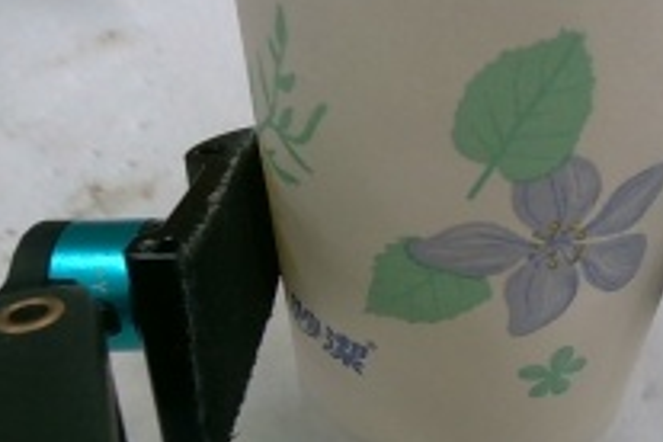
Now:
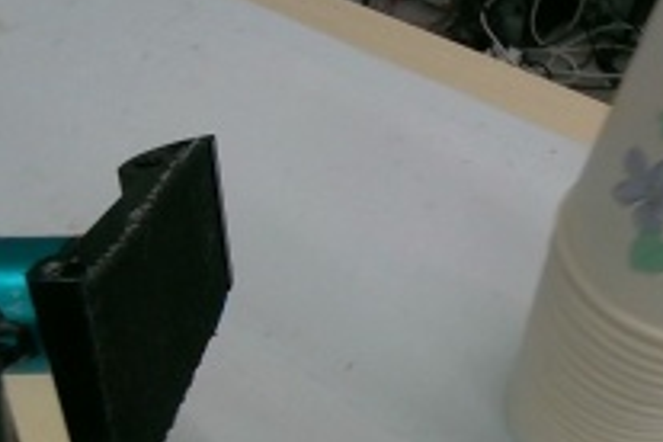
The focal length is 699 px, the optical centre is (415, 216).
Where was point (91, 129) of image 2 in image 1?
out of view
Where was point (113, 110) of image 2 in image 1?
out of view
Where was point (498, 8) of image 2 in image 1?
out of view
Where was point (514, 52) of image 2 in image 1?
out of view
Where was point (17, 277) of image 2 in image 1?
on the gripper
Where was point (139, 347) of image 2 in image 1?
on the gripper
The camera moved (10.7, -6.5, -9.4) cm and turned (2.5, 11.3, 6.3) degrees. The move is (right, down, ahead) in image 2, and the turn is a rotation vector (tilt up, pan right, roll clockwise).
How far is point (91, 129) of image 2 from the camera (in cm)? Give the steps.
Match in image 1: out of view, so can't triangulate
Estimated depth ~ 38.2 cm
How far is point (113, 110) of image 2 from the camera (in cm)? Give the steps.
Match in image 1: out of view, so can't triangulate
Estimated depth ~ 39.5 cm
